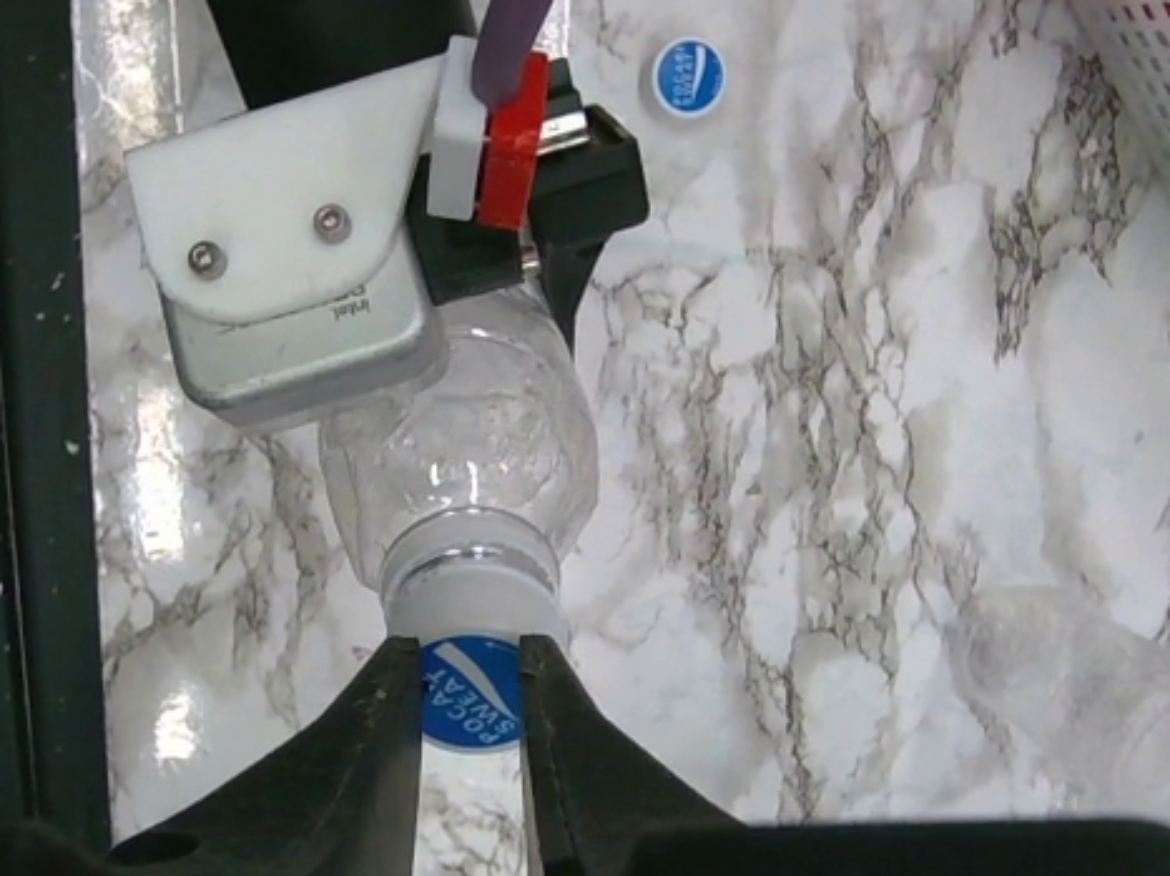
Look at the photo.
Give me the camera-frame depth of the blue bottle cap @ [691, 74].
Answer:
approx. 0.361 meters
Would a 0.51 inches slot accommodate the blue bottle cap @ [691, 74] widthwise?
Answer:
no
